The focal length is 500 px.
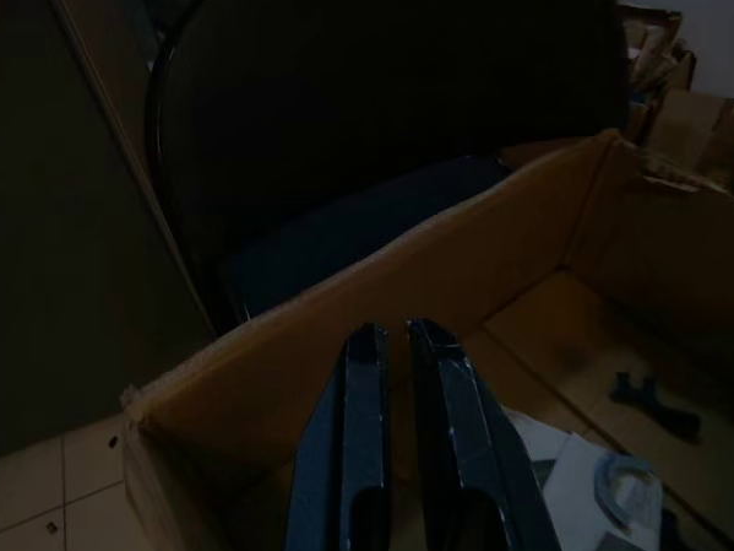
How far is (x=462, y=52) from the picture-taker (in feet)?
1.26

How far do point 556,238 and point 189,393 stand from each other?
1.207 ft

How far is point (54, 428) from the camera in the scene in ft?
2.91

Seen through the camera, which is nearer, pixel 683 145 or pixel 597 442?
pixel 597 442

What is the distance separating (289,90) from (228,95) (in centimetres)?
4.3

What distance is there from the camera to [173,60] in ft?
1.04

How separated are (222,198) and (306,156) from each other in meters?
0.07

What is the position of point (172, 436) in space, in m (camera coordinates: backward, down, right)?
(-0.305, 0.099, -0.120)

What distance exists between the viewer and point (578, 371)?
0.46 m

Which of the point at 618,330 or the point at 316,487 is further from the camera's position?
the point at 618,330

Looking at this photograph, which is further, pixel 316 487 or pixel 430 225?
pixel 430 225

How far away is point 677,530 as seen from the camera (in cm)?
36.9

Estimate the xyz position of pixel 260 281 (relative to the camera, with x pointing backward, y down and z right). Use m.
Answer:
(-0.370, 0.005, -0.079)

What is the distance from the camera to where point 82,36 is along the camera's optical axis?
0.49 metres

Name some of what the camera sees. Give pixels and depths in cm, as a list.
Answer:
- packet [592, 489]: 37.4 cm

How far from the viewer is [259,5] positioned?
1.063ft

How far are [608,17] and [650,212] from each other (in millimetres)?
168

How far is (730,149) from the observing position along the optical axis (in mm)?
917
